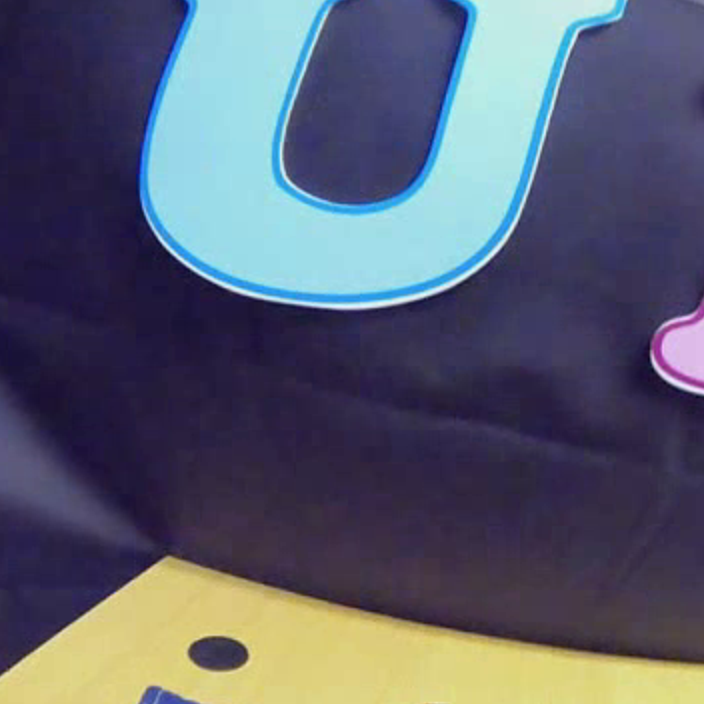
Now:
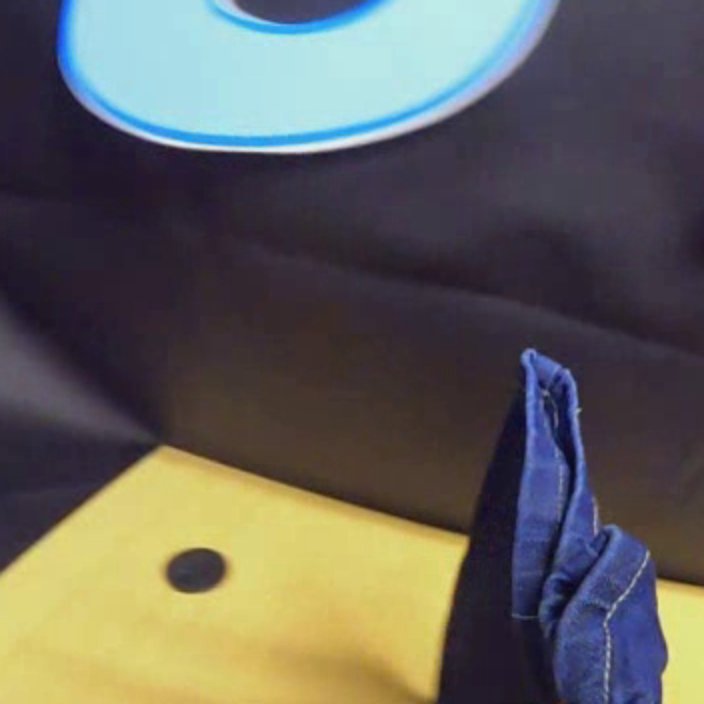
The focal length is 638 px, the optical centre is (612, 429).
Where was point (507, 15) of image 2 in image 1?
[498, 211]
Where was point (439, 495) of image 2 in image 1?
[420, 590]
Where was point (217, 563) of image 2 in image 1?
[228, 651]
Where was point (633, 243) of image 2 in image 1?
[583, 379]
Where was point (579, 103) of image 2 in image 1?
[544, 278]
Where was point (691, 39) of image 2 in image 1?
[621, 230]
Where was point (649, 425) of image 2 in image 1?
[598, 518]
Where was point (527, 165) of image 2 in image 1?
[508, 323]
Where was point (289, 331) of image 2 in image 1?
[310, 448]
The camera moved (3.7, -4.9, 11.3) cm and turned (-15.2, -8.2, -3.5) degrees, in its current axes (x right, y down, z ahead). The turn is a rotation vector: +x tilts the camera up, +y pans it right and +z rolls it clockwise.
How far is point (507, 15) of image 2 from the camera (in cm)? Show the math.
Same point in image 1: (498, 211)
Lens distortion: too large to triangulate
Depth by eye ≈ 23.2 cm
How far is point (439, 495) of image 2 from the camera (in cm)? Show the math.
Same point in image 1: (420, 590)
Lens distortion: too large to triangulate
Depth by eye ≈ 46.4 cm
